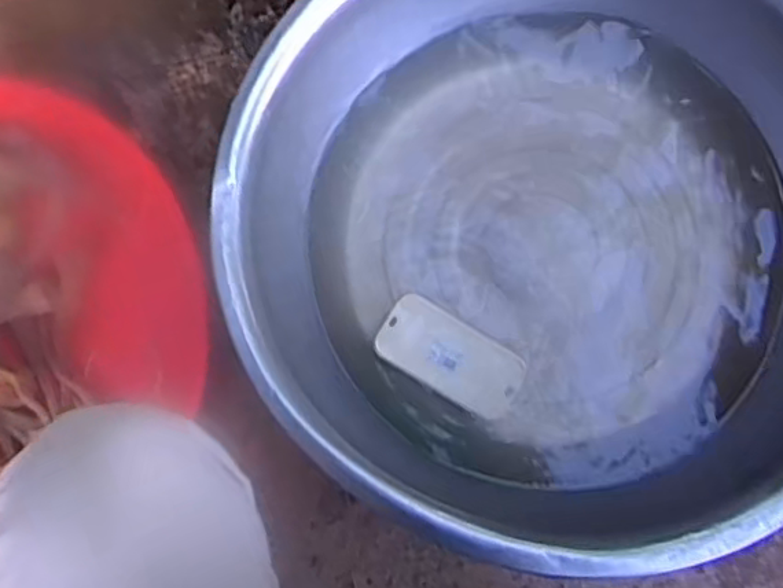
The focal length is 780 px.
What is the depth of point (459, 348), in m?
0.707
